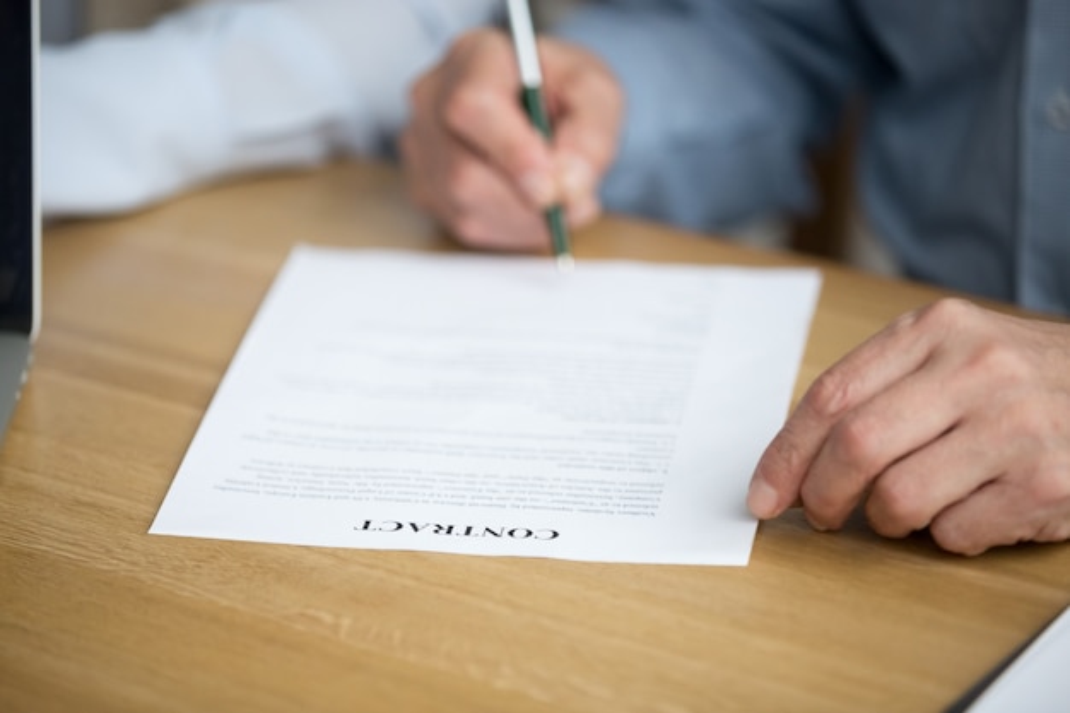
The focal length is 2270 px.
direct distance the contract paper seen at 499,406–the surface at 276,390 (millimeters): 86
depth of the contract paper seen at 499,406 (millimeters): 829
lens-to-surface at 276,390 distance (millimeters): 847
